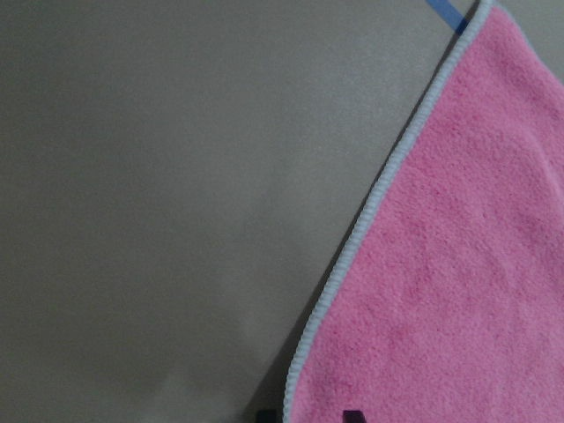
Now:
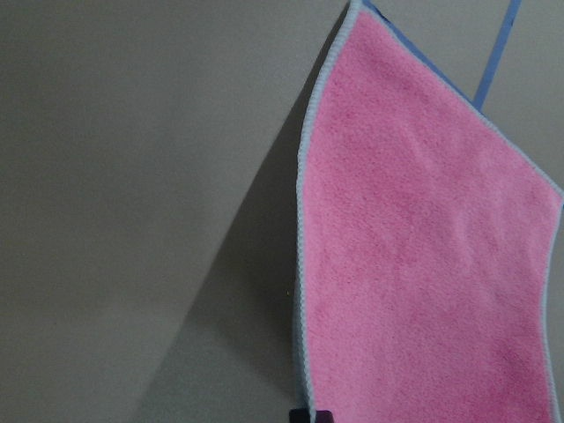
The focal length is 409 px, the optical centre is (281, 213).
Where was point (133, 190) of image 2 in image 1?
[192, 252]
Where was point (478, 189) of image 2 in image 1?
out of view
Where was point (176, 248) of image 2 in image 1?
[240, 326]
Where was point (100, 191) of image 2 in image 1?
[151, 253]
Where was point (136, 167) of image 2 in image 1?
[197, 223]
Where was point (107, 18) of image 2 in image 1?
[173, 40]
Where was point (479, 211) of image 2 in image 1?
out of view
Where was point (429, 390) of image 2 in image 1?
out of view
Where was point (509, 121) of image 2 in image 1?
out of view
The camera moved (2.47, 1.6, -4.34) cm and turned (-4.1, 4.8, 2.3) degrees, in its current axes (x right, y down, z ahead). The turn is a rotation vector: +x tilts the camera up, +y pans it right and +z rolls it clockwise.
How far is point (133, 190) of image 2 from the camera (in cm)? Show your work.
In image 1: (192, 252)
Lens distortion: small
Without the rotation = (192, 252) rotated by (4.1, -4.8, -2.3) degrees = (157, 227)
Shift in y = 227 - 190 = 37 px
Pixels from centre = 227 - 213 = 14 px
Depth = (focal length * move down - pixels from centre * move ahead) / shift = (409 * 1.6 - 14 * (-4.34)) / 37 = (654.4 - (-60.76)) / 37 = 715.16 / 37 = 19.3 cm
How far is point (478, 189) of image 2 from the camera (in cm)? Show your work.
In image 1: out of view, so can't triangulate
Depth by eye ~ 29.3 cm
